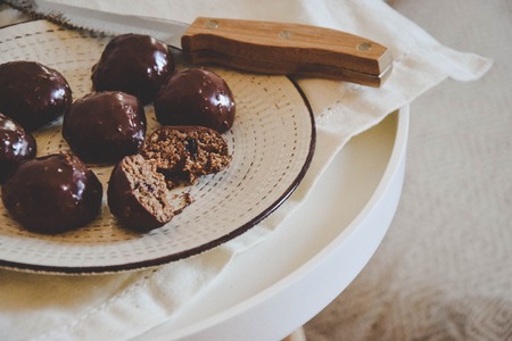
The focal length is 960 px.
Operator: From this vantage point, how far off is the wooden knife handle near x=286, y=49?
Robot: The camera is 20.1 inches from the wooden knife handle near x=286, y=49.
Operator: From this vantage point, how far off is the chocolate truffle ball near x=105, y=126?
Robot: The camera is 18.3 inches from the chocolate truffle ball near x=105, y=126.
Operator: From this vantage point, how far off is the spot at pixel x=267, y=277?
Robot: The camera is 16.7 inches from the spot at pixel x=267, y=277.
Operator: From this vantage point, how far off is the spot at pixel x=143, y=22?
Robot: The camera is 22.1 inches from the spot at pixel x=143, y=22.
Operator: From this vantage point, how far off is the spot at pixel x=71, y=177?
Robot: The camera is 16.8 inches from the spot at pixel x=71, y=177.
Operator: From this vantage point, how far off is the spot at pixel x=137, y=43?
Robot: The camera is 20.0 inches from the spot at pixel x=137, y=43.
